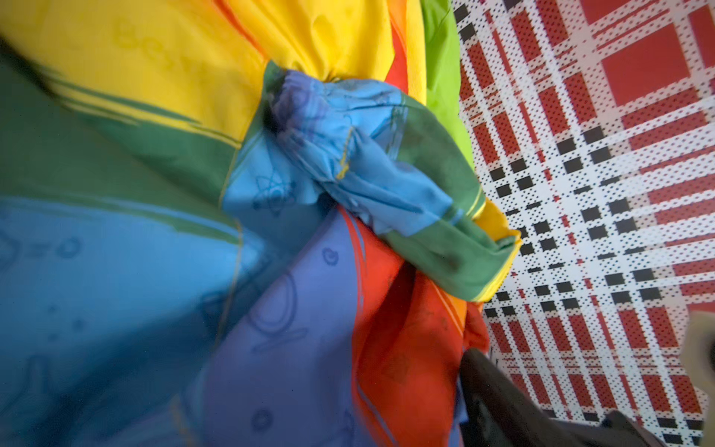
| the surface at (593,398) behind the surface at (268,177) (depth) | 38.3 centimetres |
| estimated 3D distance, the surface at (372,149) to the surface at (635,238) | 50.8 centimetres |
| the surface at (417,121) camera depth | 12.7 centimetres |
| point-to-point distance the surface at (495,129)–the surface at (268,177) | 45.3 centimetres |
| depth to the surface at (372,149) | 10.1 centimetres |
